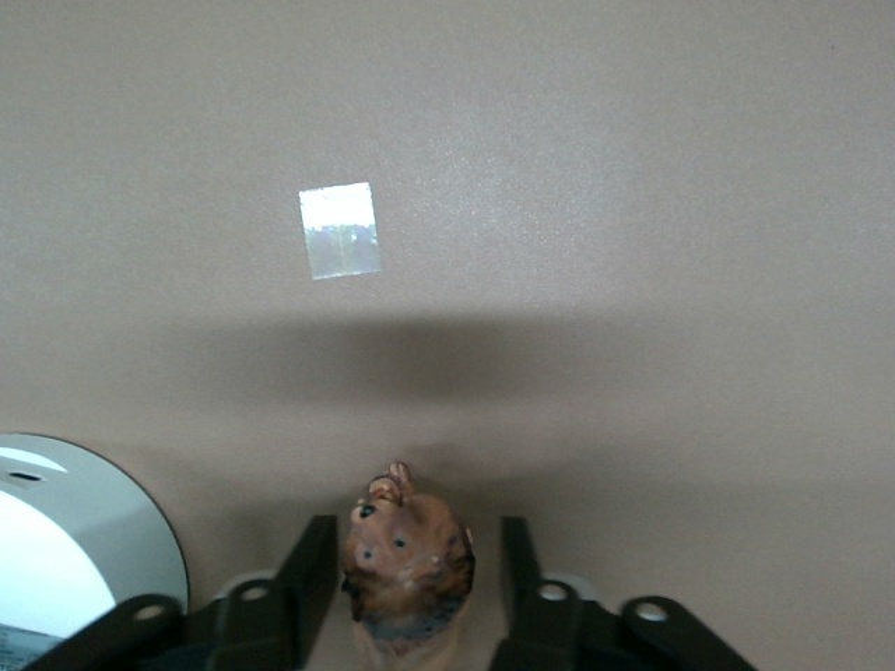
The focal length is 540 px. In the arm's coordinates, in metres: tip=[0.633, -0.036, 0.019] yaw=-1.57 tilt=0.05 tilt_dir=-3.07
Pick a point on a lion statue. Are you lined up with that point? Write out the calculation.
Lion statue: at (404, 568)
Where the gripper would land: (417, 546)
Gap right in the picture ≈ -0.001 m
Gap up in the picture ≈ 0.016 m, ignoring height (the point only appears below the landing spot because of the viewpoint)
Picture right, in the arm's axes = (cos(yaw), sin(yaw)) = (cos(-1.57), sin(-1.57)) = (0.001, -1.000)
Picture up, in the arm's axes = (-sin(yaw), cos(yaw)) = (1.000, 0.001)
Move = gap right × picture right + gap up × picture up = -0.001 × (0.001, -1.000) + 0.016 × (1.000, 0.001) = (0.016, 0.001) m
Target = tip + move = (0.633, -0.036) + (0.016, 0.001) = (0.649, -0.035) m
Length of the move = √(0.016² + 0.001²) = 0.016 m
Lined up (within 0.02 m)? 0.016 < 0.02, so yes
